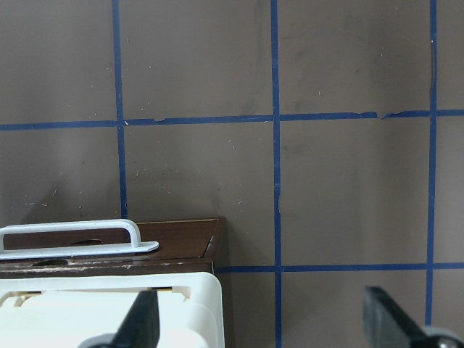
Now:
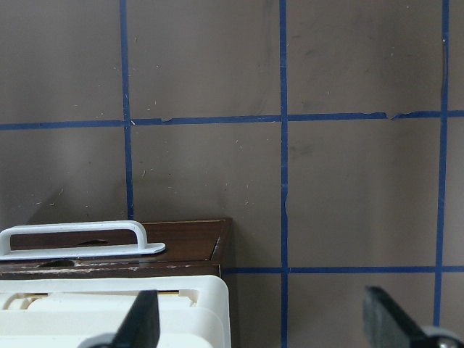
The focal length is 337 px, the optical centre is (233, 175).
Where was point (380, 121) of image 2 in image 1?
[370, 120]
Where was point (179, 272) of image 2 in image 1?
[172, 270]
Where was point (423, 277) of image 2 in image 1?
[415, 274]
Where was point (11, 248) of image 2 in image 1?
[5, 248]
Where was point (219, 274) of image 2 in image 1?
[212, 271]
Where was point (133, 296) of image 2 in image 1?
[128, 293]
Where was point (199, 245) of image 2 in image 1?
[192, 243]
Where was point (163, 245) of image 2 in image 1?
[156, 243]
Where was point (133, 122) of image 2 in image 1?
[126, 123]
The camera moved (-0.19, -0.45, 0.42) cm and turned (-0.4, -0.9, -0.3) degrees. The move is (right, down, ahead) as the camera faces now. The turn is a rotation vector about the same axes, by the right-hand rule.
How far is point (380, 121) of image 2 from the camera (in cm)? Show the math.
In image 1: (370, 120)
Lens distortion: small
With the camera's turn undone = (370, 120) rotated by (0.4, 0.9, 0.3) degrees = (377, 118)
Disparity in x = 377 - 380 = -3 px, too small to triangulate
Estimated depth ~ 50.7 cm
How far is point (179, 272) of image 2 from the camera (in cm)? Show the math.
In image 1: (172, 270)
Lens distortion: small
With the camera's turn undone = (172, 270) rotated by (0.4, 0.9, 0.3) degrees = (177, 267)
Disparity in y = 267 - 272 = -5 px, too small to triangulate
Estimated depth ~ 32.2 cm
